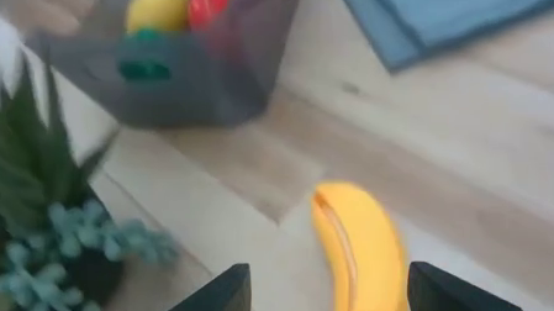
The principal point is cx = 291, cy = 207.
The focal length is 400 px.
**Question:** Write the position of the banana relative to the camera as x, y, z, in millimetres, using the axes x right, y up, z forward.
**Answer:** (30, -13, 182)

**Question:** Give the coordinates of the yellow lemon relative to where the fingertips meet when the gripper is closed, in millimetres, camera axes x right, y up, z forward.
**Answer:** (-111, 170, 188)

